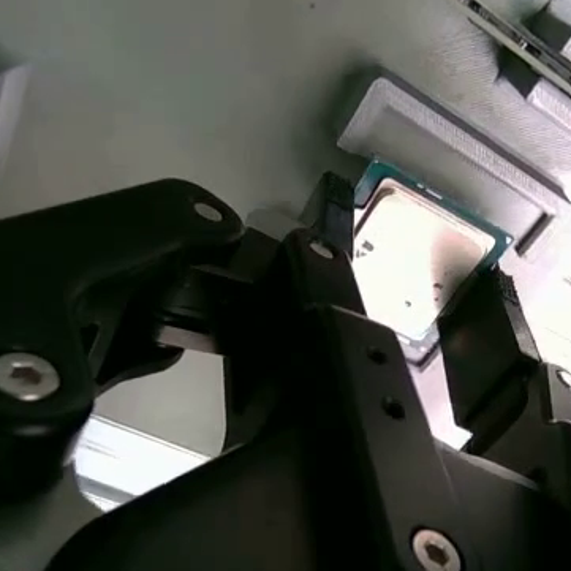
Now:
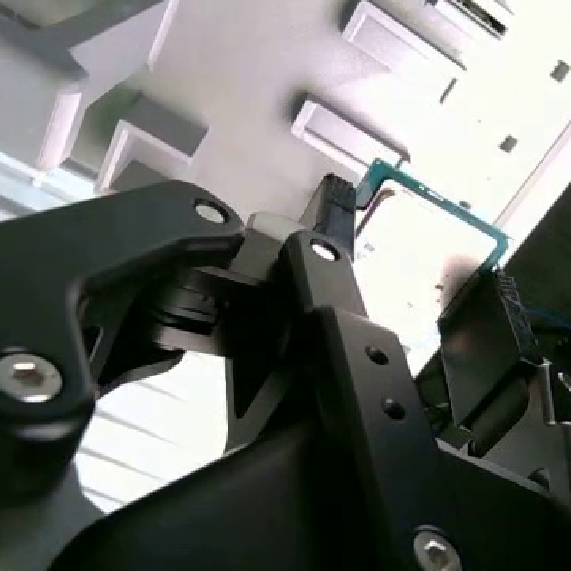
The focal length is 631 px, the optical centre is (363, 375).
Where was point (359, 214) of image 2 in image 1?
moved
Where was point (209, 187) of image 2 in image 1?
hidden
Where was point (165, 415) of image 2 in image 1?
out of view
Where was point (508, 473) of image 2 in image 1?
on the gripper
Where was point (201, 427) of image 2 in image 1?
out of view
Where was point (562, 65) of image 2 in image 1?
out of view
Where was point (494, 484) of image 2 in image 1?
on the gripper
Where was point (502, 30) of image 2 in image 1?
out of view
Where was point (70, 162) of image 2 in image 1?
out of view
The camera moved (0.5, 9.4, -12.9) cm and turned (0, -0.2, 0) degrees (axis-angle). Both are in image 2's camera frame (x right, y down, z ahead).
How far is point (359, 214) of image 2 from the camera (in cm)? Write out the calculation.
Match in image 1: it moved, so can't triangulate
Estimated depth ~ 14.4 cm
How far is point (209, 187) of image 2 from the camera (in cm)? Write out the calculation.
Match in image 1: hidden, so can't triangulate
Estimated depth ~ 32.0 cm
